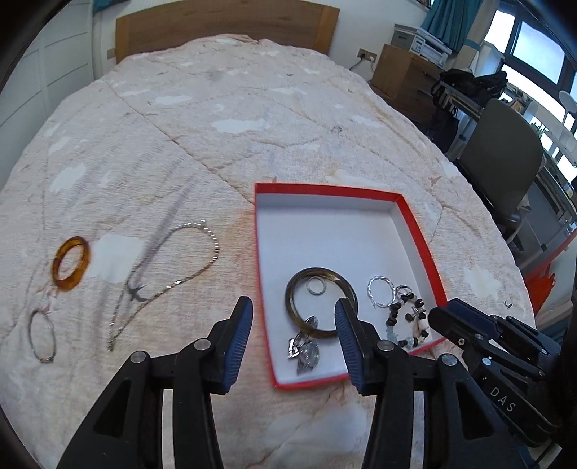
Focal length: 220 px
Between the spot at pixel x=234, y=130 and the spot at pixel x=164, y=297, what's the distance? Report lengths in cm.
roughly 33.3 cm
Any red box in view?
yes
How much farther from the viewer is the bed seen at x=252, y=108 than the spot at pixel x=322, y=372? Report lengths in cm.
roughly 27.2 cm
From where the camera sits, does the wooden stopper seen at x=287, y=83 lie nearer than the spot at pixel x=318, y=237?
can't see any wooden stopper
